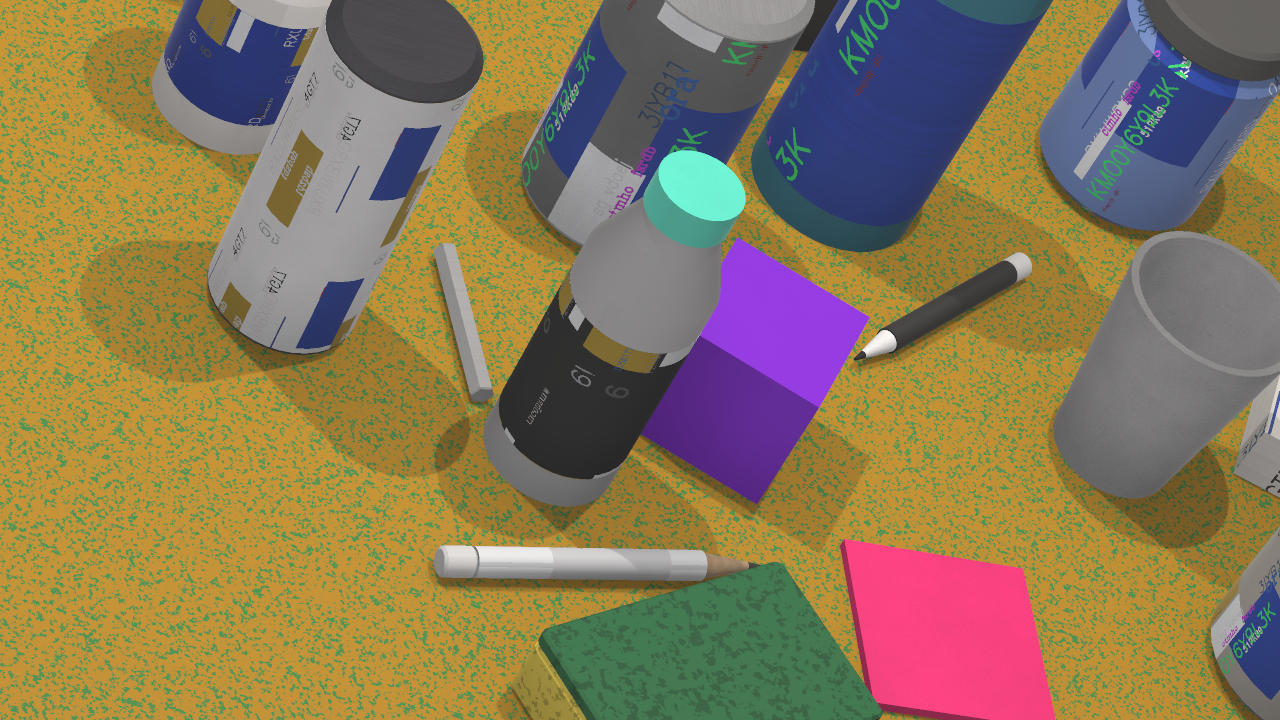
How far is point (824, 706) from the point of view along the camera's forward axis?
1299 mm

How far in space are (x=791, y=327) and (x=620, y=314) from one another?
104mm

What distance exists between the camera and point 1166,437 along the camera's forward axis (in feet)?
4.70

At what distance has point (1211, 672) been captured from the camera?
56.04 inches

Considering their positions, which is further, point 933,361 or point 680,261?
point 933,361

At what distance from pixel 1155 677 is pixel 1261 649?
0.04 m

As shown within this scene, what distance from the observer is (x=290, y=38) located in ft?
4.48

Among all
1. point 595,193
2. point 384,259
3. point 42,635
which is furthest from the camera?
point 595,193

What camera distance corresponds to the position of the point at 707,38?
1.36m

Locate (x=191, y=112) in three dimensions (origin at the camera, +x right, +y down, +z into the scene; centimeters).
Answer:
(-15.6, -8.6, 139.4)

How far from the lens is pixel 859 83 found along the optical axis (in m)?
1.44

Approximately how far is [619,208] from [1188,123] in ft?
0.78

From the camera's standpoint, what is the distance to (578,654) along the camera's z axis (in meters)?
1.27

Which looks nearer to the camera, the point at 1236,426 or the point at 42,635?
the point at 42,635

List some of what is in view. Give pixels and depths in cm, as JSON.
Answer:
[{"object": "pen", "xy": [582, 563], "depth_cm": 132.9}]

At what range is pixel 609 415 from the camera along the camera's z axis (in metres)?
1.32

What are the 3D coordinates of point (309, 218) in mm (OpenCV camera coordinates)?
(-107, -46, 1302)

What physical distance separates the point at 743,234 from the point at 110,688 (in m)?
0.35
